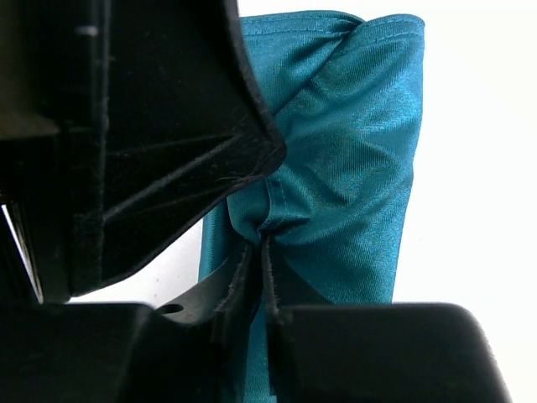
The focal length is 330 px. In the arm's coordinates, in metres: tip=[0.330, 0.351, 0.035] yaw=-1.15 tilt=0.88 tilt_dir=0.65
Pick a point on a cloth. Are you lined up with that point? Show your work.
Cloth: pixel (340, 79)
Going straight down, the gripper lands at: (258, 246)
Gap right in the image ≈ 0.037 m
Gap up in the image ≈ 0.067 m
Image right, in the arm's axes = (cos(yaw), sin(yaw)) = (cos(-1.15), sin(-1.15)) = (0.408, -0.913)
Image up, in the arm's axes = (-sin(yaw), cos(yaw)) = (0.913, 0.408)
Move = gap right × image right + gap up × image up = 0.037 × (0.408, -0.913) + 0.067 × (0.913, 0.408) = (0.076, -0.006) m
Goal = tip + move = (0.330, 0.351) + (0.076, -0.006) = (0.406, 0.345) m
Distance to move = √(0.076² + (-0.006)²) = 0.076 m
Lined up (within 0.02 m)? 0.076 ≥ 0.02, so no
